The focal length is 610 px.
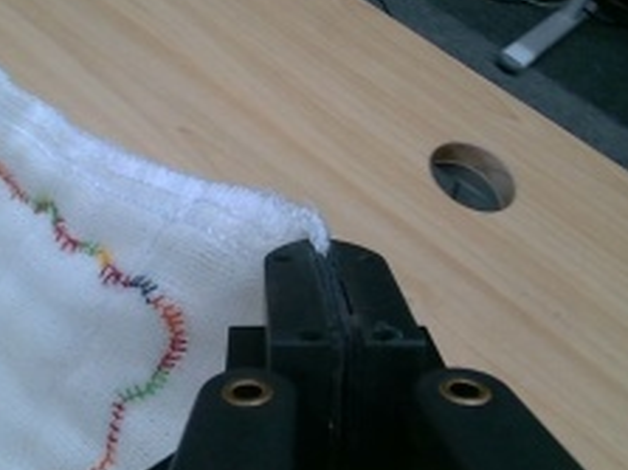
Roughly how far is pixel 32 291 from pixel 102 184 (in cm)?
4.0

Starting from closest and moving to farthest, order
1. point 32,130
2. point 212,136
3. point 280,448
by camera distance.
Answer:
point 280,448, point 32,130, point 212,136

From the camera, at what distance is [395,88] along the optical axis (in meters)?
0.370

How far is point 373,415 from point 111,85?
0.901ft

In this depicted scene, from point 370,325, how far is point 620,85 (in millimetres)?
1921

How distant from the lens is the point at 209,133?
1.007 ft

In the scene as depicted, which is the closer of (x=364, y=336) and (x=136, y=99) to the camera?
(x=364, y=336)

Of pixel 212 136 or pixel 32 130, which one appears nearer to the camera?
pixel 32 130

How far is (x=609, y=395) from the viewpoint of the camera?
0.279 metres

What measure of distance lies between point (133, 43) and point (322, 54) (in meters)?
0.111

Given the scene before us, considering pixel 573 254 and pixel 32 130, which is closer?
pixel 32 130

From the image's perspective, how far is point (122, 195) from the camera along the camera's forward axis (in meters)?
0.144

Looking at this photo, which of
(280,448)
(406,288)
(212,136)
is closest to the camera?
(280,448)

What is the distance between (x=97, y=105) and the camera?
0.298 metres

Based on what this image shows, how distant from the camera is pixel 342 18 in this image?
40.0 cm

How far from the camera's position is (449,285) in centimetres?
29.1

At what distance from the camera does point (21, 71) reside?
0.298m

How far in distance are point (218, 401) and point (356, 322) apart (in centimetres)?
2.4

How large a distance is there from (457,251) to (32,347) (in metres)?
0.206

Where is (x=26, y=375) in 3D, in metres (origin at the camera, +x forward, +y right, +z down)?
(0.165, -0.081, 0.040)

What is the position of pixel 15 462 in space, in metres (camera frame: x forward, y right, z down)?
(0.169, -0.086, 0.066)

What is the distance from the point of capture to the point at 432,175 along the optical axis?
337 millimetres

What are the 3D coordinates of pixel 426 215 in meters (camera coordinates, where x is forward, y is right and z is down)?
(0.314, 0.056, -0.010)
